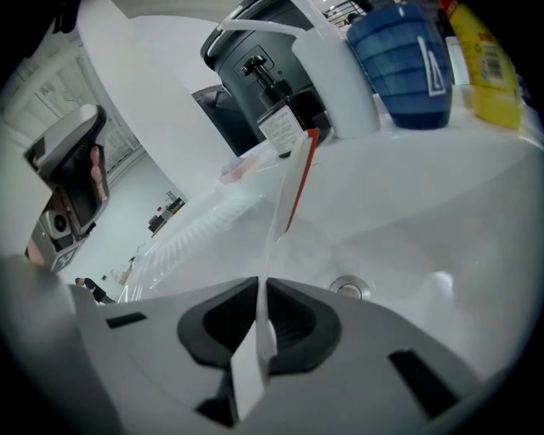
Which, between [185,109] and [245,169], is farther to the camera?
[185,109]

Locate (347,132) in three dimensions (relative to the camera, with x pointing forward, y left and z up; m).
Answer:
(0.106, -0.083, 0.087)

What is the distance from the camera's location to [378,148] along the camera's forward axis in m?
0.089

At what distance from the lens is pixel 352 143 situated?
0.345 ft

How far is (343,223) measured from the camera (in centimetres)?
17.4

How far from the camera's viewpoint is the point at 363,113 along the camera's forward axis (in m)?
0.084

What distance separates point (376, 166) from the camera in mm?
101

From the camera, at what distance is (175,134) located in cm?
35.2

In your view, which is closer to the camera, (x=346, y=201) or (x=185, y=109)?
(x=346, y=201)

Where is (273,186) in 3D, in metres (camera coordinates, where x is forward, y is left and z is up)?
(0.239, -0.012, 0.058)

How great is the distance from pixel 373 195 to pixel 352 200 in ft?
0.089

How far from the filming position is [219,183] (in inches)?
14.67

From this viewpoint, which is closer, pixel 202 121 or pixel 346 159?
pixel 346 159

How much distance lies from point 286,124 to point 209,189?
0.326 m

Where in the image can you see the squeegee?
[287, 191]

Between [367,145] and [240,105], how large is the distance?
64.6cm

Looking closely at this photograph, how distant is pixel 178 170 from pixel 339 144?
536 millimetres

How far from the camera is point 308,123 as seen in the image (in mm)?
127
